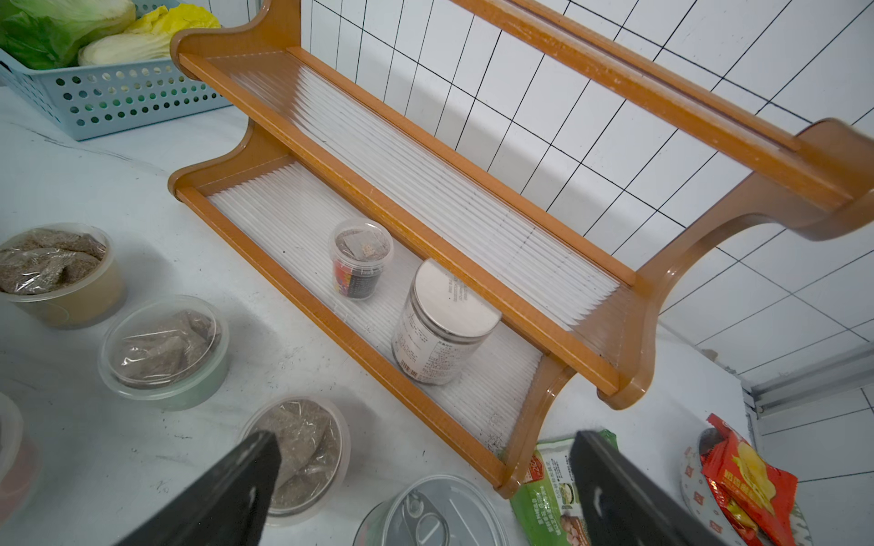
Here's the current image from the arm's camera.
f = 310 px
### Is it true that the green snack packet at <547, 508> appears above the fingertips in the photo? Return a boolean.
False

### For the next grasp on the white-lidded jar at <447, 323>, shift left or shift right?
right

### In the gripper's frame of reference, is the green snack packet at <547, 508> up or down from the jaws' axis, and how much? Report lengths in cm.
22.4 down

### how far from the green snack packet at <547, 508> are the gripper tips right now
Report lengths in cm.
27.1

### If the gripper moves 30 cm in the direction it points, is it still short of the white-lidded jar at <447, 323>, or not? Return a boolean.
False

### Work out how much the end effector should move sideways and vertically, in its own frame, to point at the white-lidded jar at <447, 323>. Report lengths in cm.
1.5 right, 5.9 down

